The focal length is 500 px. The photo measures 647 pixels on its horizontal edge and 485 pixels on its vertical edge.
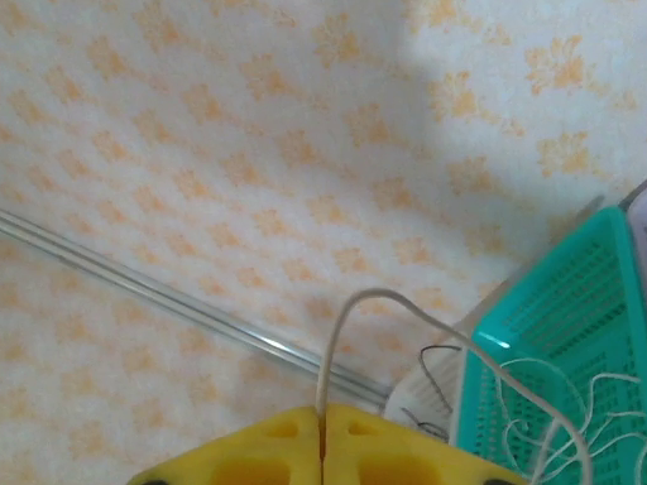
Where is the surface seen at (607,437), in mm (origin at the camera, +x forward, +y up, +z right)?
(475, -190, 276)

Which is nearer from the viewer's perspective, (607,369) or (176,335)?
(607,369)

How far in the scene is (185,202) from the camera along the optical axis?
71.1cm

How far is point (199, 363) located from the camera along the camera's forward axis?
854 mm

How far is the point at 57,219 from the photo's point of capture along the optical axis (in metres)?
0.853

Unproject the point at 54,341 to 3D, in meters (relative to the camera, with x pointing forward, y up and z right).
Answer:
(0.804, -0.162, -0.439)

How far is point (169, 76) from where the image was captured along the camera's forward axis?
55.7 cm

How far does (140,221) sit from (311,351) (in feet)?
1.225

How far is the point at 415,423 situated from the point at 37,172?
0.726 meters

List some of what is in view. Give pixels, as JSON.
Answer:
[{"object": "white cable", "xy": [344, 311]}]

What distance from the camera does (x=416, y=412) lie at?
2.639 ft

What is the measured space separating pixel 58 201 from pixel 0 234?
0.557 ft

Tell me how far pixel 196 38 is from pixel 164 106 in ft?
0.362

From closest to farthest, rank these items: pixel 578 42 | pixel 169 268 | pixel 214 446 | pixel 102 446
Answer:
pixel 214 446
pixel 578 42
pixel 102 446
pixel 169 268

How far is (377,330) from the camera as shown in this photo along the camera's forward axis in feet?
2.582

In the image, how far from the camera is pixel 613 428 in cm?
47.2

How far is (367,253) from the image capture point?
66.8 cm

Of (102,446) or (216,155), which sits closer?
(216,155)
